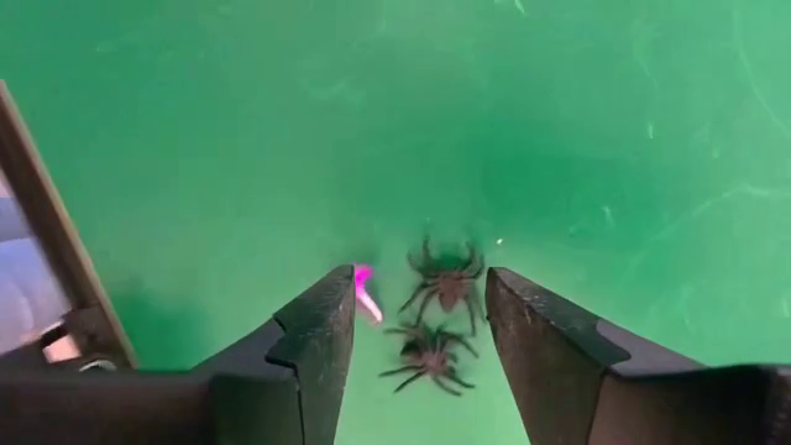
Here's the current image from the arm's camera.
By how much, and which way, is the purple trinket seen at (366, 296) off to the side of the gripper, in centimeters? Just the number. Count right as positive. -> -2.1
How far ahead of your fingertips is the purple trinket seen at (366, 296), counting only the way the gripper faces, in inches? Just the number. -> 1.1
